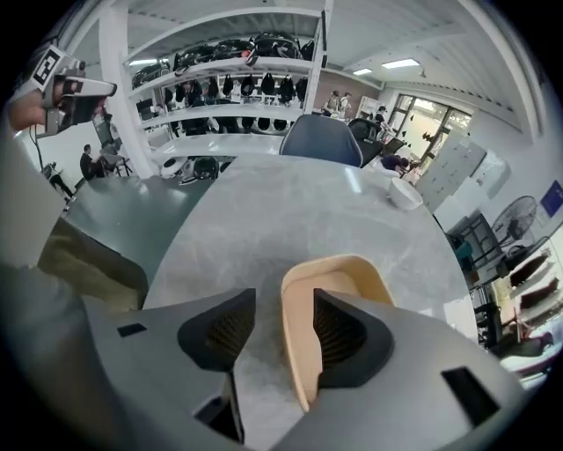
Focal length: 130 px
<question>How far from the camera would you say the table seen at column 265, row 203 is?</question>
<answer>About 24.4 cm.</answer>
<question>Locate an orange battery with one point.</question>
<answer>I don't see an orange battery.</answer>
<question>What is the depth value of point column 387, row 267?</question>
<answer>About 18.2 cm.</answer>
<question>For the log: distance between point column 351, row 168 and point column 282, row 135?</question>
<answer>About 154.1 cm.</answer>
